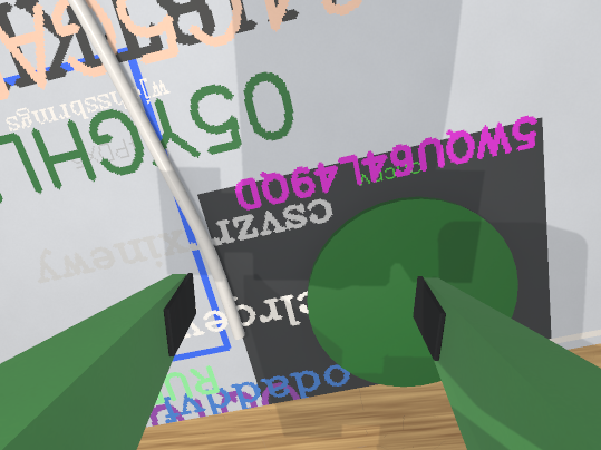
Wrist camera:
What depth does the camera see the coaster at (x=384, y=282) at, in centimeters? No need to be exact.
16 cm
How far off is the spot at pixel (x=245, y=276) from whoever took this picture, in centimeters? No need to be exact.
16 cm
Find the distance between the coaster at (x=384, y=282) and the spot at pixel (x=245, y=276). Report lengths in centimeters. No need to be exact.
6 cm
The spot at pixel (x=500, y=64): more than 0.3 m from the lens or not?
no
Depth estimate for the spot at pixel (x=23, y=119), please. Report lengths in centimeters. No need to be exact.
14 cm
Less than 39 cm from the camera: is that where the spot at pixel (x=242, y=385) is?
yes
